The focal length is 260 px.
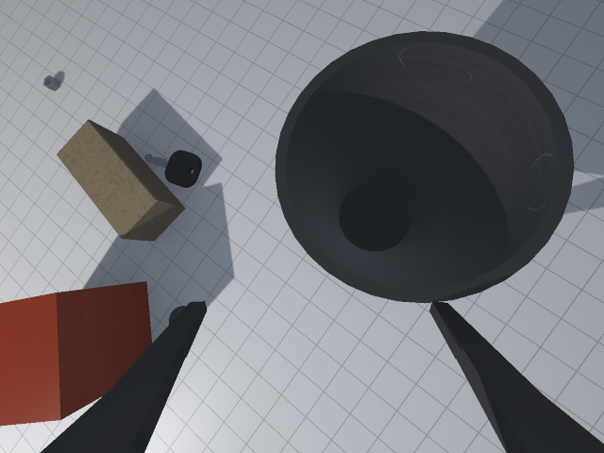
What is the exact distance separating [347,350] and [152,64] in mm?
245

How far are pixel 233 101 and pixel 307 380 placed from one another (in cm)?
18.7

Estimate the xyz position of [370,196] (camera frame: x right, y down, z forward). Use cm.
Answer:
(4.0, -1.8, 15.2)

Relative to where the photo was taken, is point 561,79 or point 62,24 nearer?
point 561,79

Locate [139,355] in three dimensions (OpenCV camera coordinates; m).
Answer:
(-0.101, 0.080, 0.159)

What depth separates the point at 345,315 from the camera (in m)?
0.151

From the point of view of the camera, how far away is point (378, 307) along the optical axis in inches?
5.82

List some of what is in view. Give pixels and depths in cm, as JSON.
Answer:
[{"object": "cup", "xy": [424, 167], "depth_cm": 11.4}, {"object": "nut", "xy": [51, 83], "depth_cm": 20.6}, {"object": "key", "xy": [179, 167], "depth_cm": 17.8}, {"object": "box", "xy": [120, 183], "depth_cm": 15.6}, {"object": "block", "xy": [68, 349], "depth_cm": 12.2}]

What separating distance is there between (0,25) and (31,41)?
0.148ft

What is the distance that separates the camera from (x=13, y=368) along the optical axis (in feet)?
0.398

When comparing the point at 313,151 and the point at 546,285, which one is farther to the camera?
the point at 546,285

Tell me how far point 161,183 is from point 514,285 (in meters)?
0.223

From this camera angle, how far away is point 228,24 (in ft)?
0.617

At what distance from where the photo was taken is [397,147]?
0.369 feet

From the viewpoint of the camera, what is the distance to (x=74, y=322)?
127 millimetres

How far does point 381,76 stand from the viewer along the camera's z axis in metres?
0.076

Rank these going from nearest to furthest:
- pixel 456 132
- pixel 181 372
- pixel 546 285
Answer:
pixel 456 132 → pixel 546 285 → pixel 181 372

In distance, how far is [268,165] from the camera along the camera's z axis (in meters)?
0.170
